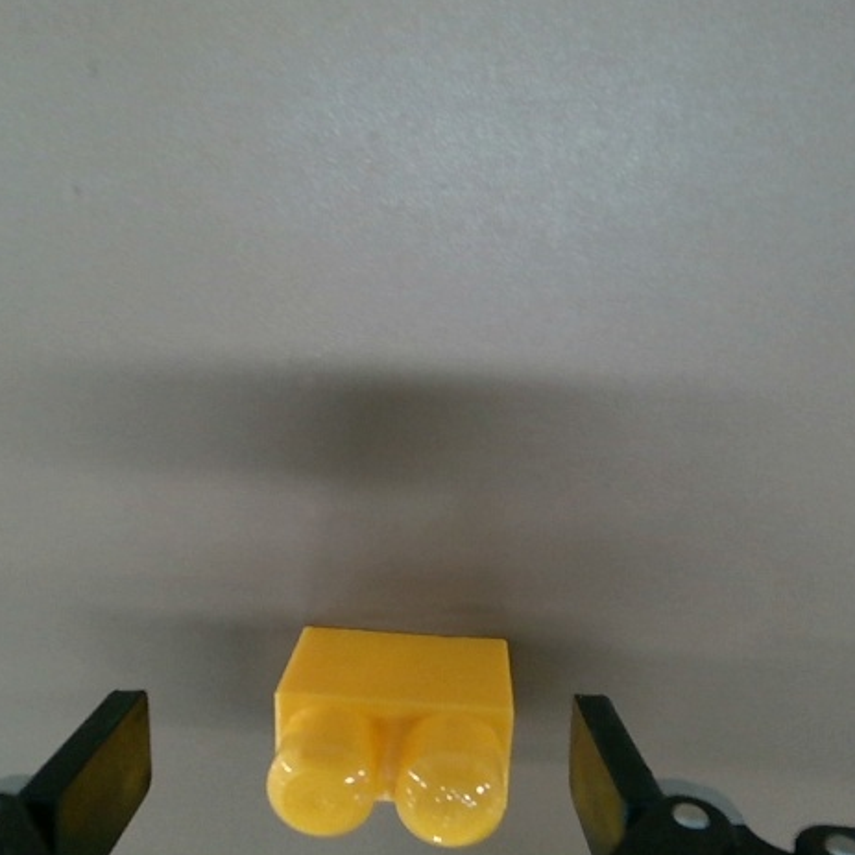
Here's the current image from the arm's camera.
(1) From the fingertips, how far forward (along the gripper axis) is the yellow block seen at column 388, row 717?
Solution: 0.9 inches
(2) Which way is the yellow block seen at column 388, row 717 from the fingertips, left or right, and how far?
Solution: Right 0.2 inches
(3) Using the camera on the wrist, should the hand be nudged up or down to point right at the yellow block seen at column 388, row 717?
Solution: Down
